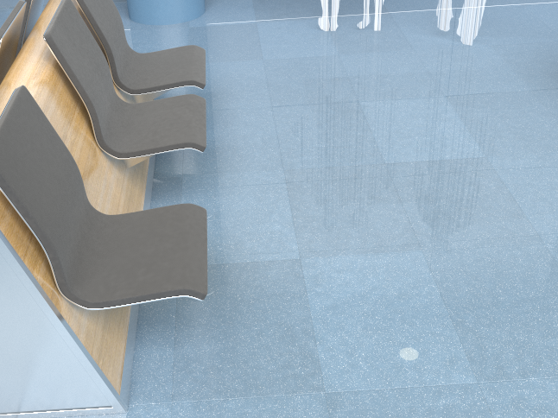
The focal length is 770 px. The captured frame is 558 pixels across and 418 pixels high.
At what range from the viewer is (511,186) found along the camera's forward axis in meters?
3.53

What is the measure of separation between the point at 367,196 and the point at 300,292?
760 millimetres

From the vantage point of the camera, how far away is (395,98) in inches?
173

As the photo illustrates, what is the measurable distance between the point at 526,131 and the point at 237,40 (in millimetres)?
2171

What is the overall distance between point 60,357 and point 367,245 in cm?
139

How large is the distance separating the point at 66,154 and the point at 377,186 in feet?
5.12

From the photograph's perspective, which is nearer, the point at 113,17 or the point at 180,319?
the point at 180,319

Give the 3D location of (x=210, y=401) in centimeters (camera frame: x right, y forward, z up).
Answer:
(-22, 244, -62)

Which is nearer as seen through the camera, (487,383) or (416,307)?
(487,383)

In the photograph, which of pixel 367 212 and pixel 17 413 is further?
pixel 367 212

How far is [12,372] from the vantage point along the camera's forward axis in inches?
90.0

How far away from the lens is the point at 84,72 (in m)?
3.01

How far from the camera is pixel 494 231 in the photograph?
10.6 feet

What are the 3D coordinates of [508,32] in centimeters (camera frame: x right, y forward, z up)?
(154, 525, 119)

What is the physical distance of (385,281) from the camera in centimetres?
295

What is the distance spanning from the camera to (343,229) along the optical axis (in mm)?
3265

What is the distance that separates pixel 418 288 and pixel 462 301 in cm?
17

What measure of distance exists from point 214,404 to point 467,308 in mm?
999

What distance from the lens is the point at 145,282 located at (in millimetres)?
2321

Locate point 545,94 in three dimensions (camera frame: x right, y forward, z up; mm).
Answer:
(1488, 4374, 640)

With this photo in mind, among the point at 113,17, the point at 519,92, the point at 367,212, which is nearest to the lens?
the point at 367,212

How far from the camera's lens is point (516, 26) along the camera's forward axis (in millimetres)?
5344

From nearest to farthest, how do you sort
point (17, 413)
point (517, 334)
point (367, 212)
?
point (17, 413) < point (517, 334) < point (367, 212)
